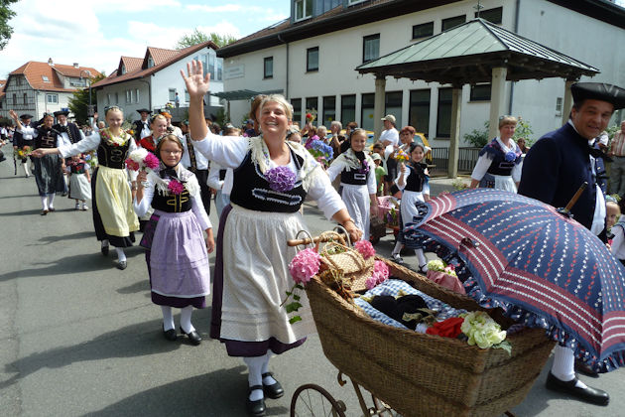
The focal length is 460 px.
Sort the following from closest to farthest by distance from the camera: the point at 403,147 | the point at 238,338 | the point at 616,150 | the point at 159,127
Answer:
1. the point at 238,338
2. the point at 159,127
3. the point at 403,147
4. the point at 616,150

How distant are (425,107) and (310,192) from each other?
19.4 m

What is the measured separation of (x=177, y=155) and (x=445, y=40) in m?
11.8

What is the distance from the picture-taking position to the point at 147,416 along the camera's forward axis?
3.13 meters

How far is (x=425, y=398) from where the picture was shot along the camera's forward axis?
1975 millimetres

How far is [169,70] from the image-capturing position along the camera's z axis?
146 ft

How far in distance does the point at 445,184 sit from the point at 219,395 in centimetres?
1284

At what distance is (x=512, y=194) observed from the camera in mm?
2197

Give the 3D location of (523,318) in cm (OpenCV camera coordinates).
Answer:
(85, 44, 184)

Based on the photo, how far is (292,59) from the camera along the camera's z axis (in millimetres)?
28609

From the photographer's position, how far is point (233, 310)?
309 centimetres

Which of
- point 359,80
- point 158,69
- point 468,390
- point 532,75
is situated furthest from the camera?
point 158,69

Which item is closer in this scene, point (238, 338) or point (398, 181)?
point (238, 338)

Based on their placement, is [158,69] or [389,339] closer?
[389,339]

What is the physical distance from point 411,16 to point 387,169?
13.3m

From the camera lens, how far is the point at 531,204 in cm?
211

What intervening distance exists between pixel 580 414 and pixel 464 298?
160 centimetres

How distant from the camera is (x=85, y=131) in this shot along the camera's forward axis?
2131 cm

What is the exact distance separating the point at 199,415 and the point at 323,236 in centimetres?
157

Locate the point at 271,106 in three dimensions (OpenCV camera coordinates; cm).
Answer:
(-27, -68, 304)

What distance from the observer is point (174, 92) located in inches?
1799

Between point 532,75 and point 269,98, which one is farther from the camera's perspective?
point 532,75

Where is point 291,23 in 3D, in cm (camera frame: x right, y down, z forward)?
(-138, -1199, 2956)
